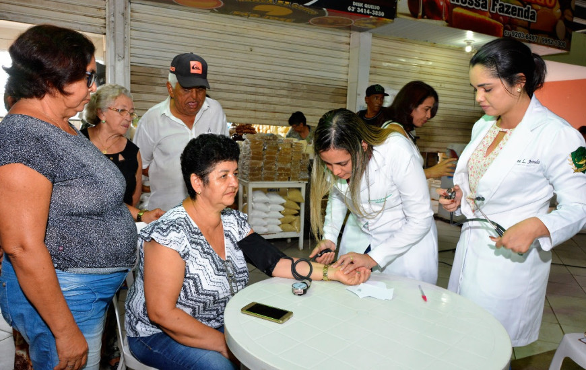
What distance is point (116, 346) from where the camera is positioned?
2389mm

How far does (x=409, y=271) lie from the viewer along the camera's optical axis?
2119mm

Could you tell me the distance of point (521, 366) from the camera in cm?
278

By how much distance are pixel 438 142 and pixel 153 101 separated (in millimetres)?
5362

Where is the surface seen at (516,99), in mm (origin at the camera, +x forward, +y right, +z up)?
(1706, 953, 363)

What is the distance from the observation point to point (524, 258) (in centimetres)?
174

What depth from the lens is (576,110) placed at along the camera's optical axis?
11188mm

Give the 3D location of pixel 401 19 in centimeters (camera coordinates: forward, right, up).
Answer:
(605, 163, 251)

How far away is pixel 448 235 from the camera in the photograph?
6.42 m

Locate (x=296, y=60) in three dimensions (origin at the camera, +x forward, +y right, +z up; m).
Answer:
(6.45, 0.05, 2.00)

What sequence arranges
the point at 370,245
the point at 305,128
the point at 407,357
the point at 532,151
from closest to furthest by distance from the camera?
the point at 407,357 → the point at 532,151 → the point at 370,245 → the point at 305,128

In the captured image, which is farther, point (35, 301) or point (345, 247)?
point (345, 247)

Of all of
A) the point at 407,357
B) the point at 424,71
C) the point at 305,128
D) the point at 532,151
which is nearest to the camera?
the point at 407,357

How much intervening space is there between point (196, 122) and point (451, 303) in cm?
228

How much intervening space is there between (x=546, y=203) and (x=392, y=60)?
5.92 meters

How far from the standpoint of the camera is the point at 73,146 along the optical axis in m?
1.40

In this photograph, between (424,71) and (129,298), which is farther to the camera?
(424,71)

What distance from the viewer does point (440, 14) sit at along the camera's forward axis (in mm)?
5949

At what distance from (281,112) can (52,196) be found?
17.5ft

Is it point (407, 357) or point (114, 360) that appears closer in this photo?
point (407, 357)

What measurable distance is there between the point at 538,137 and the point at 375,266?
3.10ft

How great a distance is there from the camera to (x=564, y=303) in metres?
3.90

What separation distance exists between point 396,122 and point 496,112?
3.78 ft
